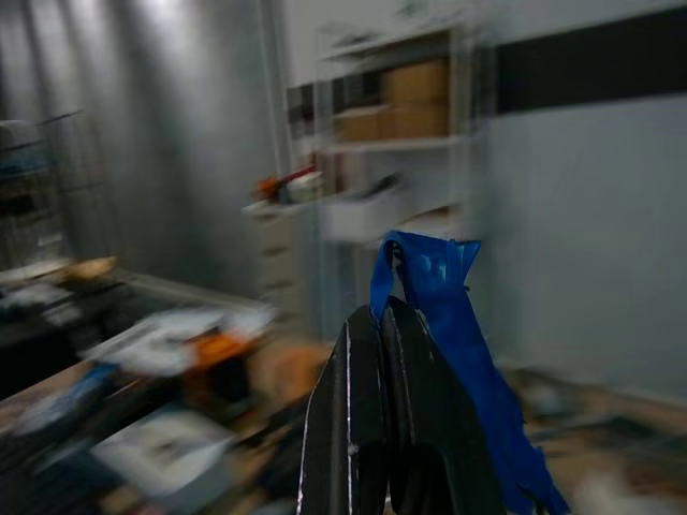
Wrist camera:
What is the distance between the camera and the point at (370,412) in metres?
0.070 metres from the camera.
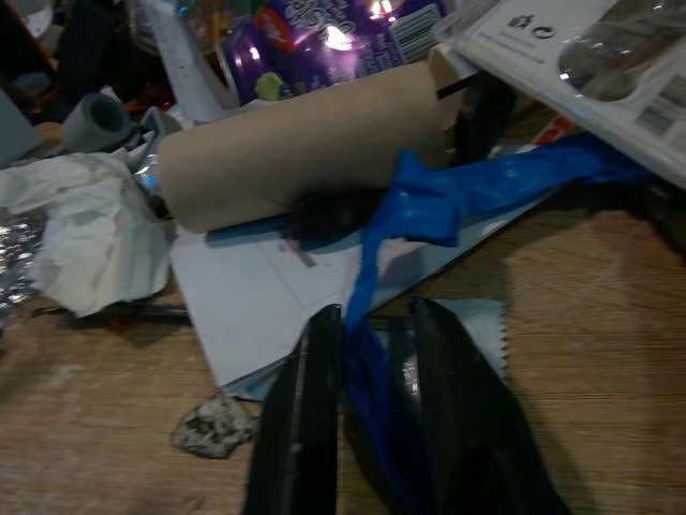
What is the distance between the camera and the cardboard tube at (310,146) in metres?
0.131 metres from the camera.
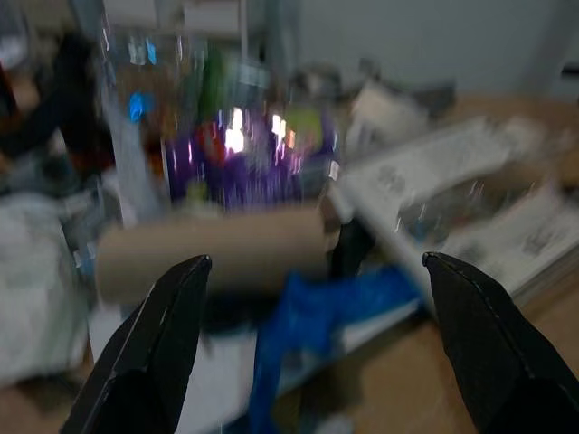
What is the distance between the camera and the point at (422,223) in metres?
0.196 metres from the camera.
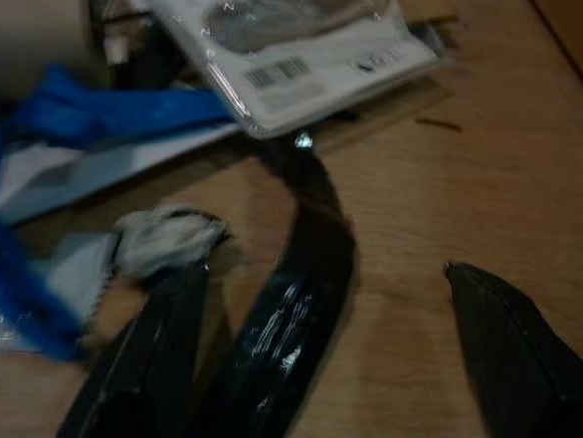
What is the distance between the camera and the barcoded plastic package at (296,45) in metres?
0.146 metres from the camera.
